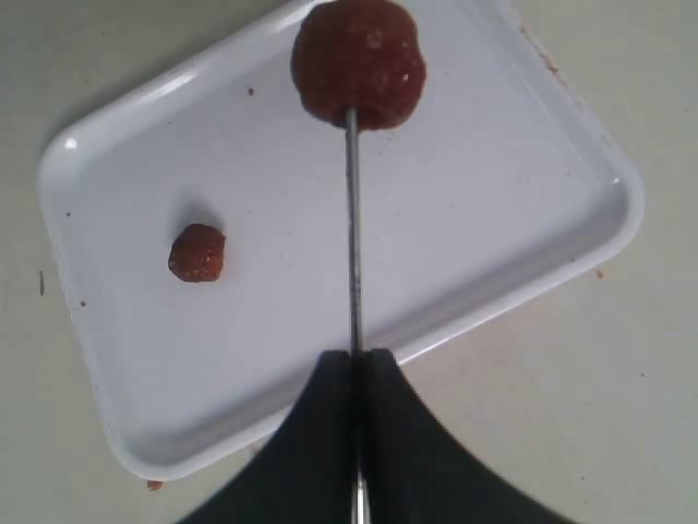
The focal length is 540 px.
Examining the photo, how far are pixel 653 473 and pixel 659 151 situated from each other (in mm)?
136

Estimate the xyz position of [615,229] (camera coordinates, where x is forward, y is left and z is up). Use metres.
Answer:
(0.230, -0.114, 0.005)

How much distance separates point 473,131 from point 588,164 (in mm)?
53

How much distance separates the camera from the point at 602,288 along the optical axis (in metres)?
0.231

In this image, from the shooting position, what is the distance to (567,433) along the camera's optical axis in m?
0.219

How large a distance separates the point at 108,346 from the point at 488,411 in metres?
0.183

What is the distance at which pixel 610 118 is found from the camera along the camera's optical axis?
25.1 centimetres

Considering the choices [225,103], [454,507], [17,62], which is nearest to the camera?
[454,507]

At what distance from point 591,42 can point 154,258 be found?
242 millimetres

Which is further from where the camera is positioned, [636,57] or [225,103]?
[225,103]

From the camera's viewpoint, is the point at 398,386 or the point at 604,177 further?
the point at 604,177

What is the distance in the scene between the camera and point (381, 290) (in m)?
0.248

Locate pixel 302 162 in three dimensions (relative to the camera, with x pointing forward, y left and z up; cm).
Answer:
(27.5, 2.3, 4.0)

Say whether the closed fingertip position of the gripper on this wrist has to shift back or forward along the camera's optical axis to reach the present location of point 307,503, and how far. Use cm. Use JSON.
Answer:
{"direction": "back", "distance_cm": 5.6}

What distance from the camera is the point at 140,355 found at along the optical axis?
0.264 metres

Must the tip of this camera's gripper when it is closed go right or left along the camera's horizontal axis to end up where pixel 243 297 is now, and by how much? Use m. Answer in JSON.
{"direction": "left", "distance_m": 0.052}

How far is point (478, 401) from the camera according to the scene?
0.229 metres

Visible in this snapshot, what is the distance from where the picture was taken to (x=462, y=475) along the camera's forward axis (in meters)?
0.070

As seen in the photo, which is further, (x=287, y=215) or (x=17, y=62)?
(x=17, y=62)

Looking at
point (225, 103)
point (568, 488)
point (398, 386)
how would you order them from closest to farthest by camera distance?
point (398, 386) → point (568, 488) → point (225, 103)

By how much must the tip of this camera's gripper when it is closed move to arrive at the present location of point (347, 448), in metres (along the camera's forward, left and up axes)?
(-0.030, 0.001, -0.001)

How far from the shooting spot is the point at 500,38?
27.0 cm

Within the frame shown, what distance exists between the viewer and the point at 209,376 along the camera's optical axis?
25.4 cm

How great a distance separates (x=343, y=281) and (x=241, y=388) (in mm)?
68

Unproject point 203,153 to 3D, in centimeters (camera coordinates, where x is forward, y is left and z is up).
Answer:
(28.8, 7.7, 4.7)

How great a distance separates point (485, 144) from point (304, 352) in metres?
0.130

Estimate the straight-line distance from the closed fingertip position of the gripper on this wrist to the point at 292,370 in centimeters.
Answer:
13.2
